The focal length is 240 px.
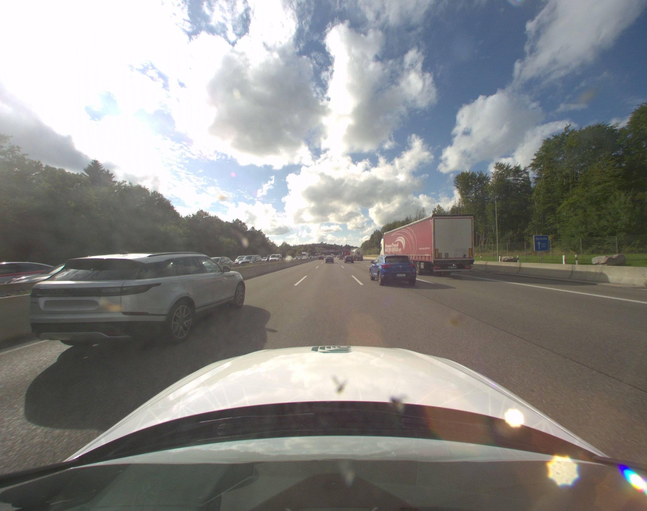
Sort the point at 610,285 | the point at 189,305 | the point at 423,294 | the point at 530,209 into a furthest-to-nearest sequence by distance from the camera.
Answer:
the point at 530,209 → the point at 610,285 → the point at 423,294 → the point at 189,305

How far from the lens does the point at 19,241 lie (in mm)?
26221

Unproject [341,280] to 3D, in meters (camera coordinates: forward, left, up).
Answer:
(14.76, -0.81, -1.59)

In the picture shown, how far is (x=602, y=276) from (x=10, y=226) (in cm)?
5254

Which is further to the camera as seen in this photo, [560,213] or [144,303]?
[560,213]

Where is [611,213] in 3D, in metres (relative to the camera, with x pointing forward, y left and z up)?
(33.47, -39.23, 5.58)

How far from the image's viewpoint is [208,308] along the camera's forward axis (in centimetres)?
540

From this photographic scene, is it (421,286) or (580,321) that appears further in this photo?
(421,286)

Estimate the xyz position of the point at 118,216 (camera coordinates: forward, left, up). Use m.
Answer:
(44.36, 38.36, 6.73)

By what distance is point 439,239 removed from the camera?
557 inches

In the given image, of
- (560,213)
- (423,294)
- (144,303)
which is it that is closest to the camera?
(144,303)

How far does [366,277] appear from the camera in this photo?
53.8ft

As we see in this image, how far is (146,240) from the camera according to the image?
157ft

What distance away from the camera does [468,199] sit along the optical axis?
246 ft

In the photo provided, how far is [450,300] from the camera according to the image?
789 cm

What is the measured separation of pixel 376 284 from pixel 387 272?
215 cm

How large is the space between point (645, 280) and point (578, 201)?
47.2 metres

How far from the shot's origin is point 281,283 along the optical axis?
13422 millimetres

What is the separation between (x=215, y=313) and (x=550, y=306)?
8840 millimetres

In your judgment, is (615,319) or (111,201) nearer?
(615,319)

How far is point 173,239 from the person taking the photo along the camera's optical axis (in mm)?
51164

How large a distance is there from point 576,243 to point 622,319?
42106 millimetres

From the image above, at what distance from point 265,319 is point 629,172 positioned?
63050 millimetres
